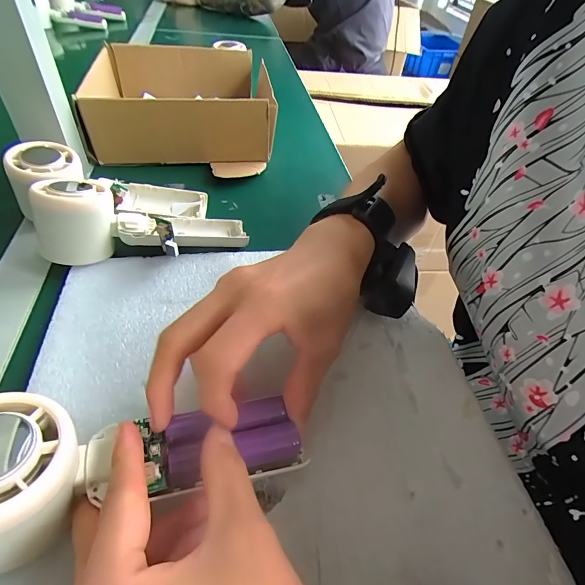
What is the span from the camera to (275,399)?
0.700ft

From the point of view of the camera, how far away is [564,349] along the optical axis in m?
0.212

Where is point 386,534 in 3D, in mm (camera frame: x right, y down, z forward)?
(48, 124, 190)

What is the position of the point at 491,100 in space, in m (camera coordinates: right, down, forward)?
(0.126, -0.122, 0.236)

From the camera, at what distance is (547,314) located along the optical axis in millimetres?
215

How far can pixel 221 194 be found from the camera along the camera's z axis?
39.6cm

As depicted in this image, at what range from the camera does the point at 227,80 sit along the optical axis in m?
0.580

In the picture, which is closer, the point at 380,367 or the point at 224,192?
the point at 380,367

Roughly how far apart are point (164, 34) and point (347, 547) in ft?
3.242

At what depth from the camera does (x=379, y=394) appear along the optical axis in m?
0.243

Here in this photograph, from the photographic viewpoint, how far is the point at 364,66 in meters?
1.241

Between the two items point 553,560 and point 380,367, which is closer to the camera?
point 553,560

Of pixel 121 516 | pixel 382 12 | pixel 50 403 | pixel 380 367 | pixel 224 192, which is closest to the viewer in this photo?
pixel 121 516

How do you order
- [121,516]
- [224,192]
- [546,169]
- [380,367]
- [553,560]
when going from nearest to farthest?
1. [121,516]
2. [553,560]
3. [546,169]
4. [380,367]
5. [224,192]

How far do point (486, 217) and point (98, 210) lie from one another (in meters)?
0.276

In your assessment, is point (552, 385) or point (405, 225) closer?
point (552, 385)

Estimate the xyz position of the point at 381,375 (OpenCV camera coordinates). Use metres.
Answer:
(0.061, 0.057, 0.253)

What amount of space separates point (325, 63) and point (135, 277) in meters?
1.195

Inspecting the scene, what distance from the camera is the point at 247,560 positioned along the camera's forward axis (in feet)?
0.419

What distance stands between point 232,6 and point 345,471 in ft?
4.217

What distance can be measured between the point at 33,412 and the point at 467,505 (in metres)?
0.221

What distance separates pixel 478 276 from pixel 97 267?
11.19 inches

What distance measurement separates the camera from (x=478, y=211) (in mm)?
242
